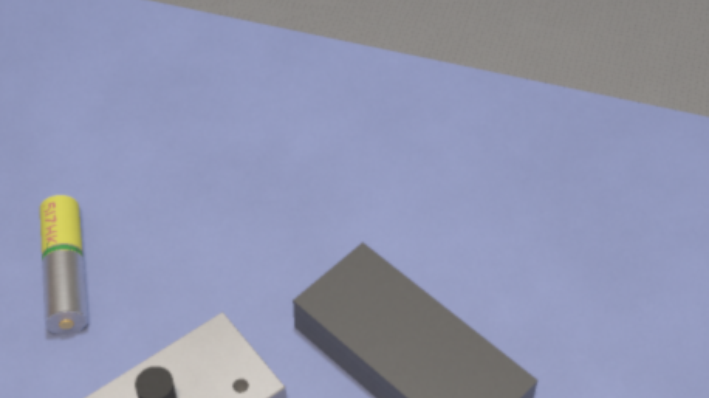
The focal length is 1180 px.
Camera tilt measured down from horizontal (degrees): 52
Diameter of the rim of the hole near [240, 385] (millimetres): 7
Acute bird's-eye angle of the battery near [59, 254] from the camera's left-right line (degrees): 78
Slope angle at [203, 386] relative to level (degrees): 0
